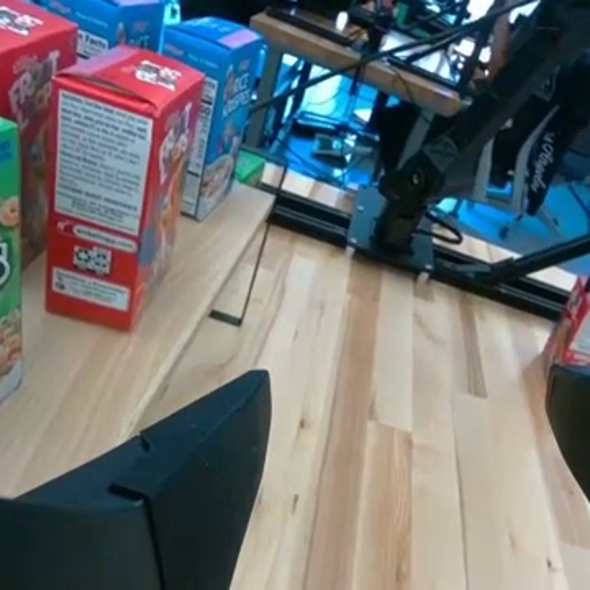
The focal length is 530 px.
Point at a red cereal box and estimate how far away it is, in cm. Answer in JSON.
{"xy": [127, 95], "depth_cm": 21.2}
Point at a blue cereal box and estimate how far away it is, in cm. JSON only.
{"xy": [210, 43], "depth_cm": 32.0}
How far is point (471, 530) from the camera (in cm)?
43.5
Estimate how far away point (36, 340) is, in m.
0.25
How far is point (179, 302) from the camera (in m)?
0.31
